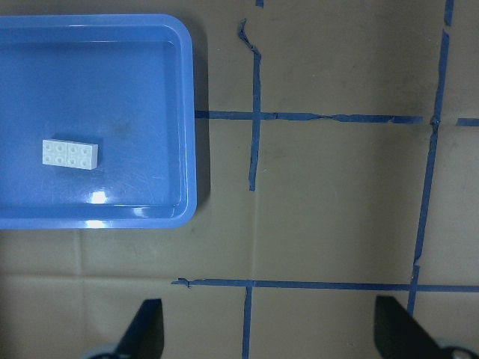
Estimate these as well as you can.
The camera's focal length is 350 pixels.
the block seen at (65, 153) long side (inches): 2.7
the block seen at (65, 153) grasp width (inches): 1.3
the block seen at (65, 153) camera depth (inches): 17.7
